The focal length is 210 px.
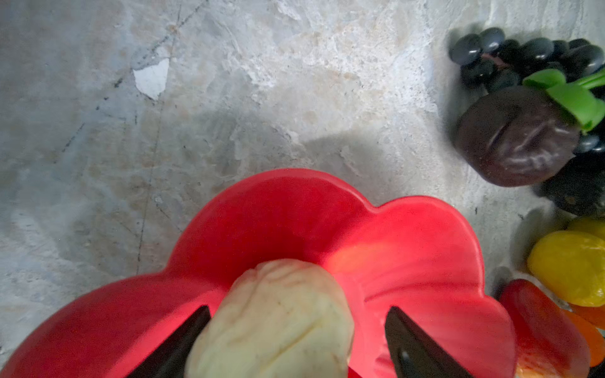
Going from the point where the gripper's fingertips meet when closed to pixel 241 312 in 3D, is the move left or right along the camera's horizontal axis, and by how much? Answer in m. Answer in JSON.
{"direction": "left", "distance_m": 0.019}

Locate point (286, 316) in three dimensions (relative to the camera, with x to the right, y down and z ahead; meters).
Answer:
(-0.004, 0.039, 0.073)

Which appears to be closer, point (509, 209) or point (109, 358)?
point (109, 358)

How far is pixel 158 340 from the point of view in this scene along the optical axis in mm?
93

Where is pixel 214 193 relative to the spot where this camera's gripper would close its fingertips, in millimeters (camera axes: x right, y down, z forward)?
(-48, -51, 30)

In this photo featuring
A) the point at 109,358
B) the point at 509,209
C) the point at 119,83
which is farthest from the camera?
the point at 509,209

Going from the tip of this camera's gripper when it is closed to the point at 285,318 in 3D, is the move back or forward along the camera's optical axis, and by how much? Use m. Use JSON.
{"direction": "back", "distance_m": 0.022}

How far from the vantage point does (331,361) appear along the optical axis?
0.070 metres

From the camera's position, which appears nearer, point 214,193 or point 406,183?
point 214,193

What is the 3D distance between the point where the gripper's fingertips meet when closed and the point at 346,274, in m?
0.065

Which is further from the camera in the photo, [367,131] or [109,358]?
[367,131]

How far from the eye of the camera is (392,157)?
0.156 m

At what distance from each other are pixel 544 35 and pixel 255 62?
10.14 inches

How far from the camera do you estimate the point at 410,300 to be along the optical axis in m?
0.145

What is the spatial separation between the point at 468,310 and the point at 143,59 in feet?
0.747

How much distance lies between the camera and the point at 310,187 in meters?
0.088

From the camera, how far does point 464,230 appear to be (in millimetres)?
110

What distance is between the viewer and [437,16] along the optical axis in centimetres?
15.5

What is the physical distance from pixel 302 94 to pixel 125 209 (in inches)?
4.61

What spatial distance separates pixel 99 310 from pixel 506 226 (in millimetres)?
288

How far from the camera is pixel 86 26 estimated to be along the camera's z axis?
0.334 feet

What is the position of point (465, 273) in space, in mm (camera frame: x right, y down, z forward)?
(95, 42, 120)

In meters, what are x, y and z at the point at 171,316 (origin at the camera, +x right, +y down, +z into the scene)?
(-0.054, 0.049, 0.091)

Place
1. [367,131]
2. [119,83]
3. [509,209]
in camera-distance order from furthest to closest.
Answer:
[509,209]
[367,131]
[119,83]

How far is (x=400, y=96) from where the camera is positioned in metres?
0.153

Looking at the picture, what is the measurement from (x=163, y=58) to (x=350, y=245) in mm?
140

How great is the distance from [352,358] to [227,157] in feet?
0.531
